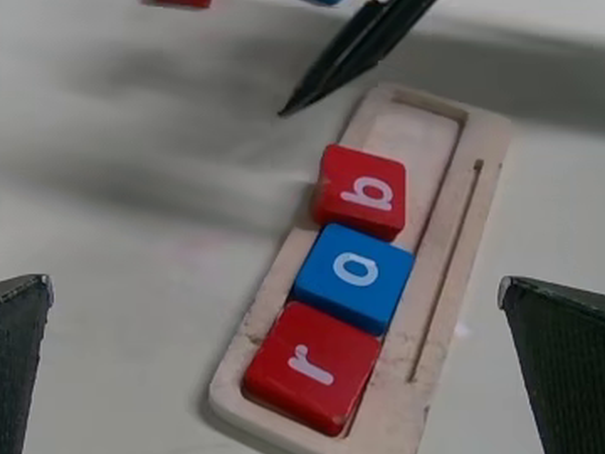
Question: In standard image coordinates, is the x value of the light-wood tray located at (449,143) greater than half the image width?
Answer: yes

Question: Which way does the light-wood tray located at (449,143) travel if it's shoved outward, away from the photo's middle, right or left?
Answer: right

